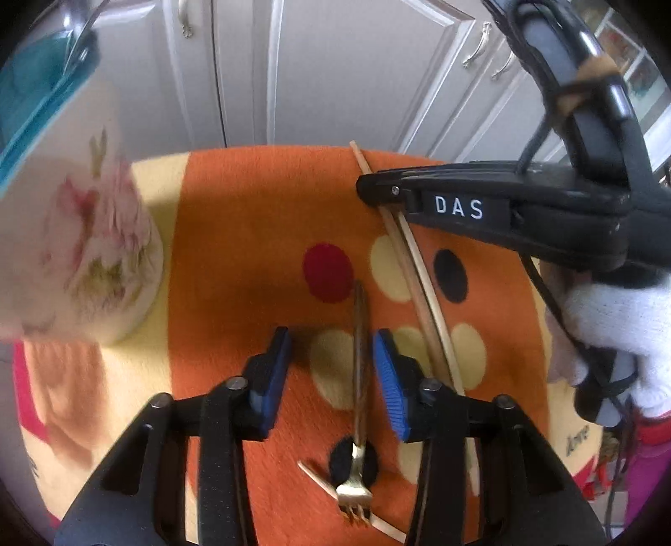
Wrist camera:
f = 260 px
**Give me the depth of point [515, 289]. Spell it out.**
Sixteen centimetres.

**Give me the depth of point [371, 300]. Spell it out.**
Fourteen centimetres.

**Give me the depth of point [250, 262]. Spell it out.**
Fourteen centimetres.

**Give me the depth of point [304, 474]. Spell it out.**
Ten centimetres.

